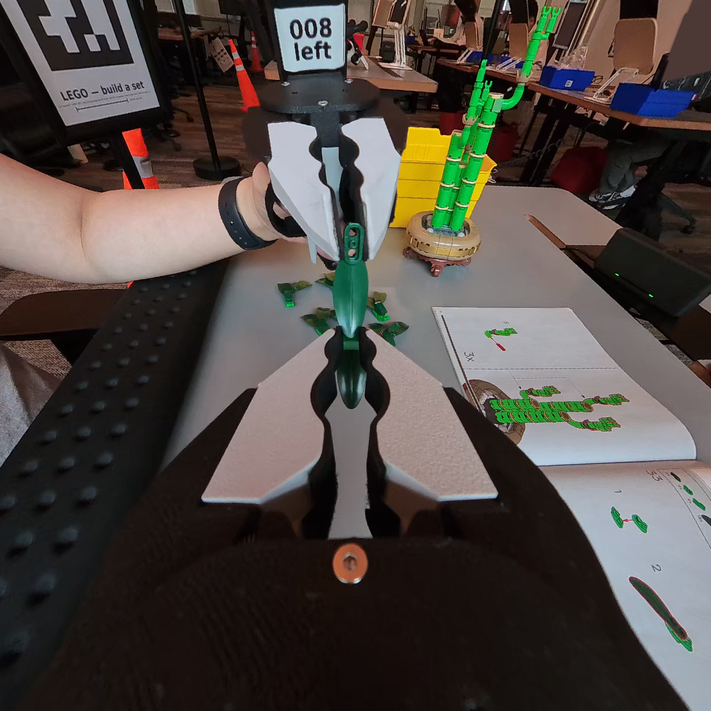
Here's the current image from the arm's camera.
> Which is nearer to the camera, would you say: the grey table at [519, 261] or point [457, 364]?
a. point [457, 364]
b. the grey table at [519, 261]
a. point [457, 364]
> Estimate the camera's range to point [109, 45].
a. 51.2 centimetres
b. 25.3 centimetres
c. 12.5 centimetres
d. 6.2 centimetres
a. 51.2 centimetres
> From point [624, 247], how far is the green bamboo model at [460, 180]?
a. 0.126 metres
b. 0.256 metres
b. 0.256 metres
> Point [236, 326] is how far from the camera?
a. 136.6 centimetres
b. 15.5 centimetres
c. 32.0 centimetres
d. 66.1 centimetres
c. 32.0 centimetres
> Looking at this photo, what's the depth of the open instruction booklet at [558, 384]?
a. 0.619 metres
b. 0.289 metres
b. 0.289 metres
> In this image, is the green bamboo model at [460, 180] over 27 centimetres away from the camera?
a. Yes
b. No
a. Yes
